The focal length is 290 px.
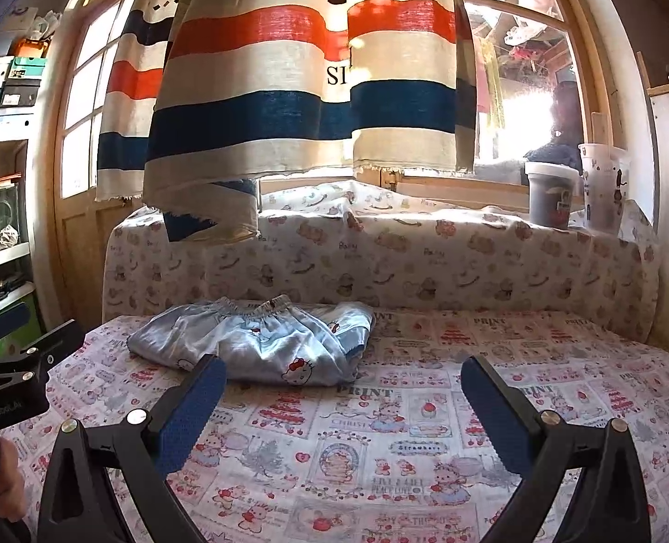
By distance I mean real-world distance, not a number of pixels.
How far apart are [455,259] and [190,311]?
0.376m

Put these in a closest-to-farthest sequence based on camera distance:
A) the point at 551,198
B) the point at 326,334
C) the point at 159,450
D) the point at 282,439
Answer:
the point at 159,450 → the point at 282,439 → the point at 326,334 → the point at 551,198

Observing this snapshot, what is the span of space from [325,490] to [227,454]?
0.079m

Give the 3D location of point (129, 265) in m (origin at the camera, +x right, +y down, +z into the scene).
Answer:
(-0.447, -0.015, 0.503)

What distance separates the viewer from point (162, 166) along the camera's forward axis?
0.284 metres

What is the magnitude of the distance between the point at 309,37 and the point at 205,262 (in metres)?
0.396

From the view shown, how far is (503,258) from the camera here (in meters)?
0.377

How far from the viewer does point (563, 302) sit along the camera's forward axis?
0.374 metres

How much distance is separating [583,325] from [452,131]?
0.378 meters

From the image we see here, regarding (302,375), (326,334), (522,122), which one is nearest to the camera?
(302,375)

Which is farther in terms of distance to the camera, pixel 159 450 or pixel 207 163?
pixel 207 163

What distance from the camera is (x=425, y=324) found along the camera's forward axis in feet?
1.260

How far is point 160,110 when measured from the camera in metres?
0.263

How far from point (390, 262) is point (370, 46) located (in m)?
0.307

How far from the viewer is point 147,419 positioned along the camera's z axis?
6.1cm

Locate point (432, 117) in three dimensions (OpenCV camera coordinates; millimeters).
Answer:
(117, -187, 293)

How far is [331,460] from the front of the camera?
17.3 cm

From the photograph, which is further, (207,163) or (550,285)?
(550,285)

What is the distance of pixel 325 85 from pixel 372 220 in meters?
0.223

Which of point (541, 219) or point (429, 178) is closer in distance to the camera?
point (541, 219)

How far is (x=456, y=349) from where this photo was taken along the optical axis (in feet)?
1.040

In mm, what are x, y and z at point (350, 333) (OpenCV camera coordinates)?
(17, 66, 294)

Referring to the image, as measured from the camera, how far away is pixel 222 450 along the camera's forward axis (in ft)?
0.572
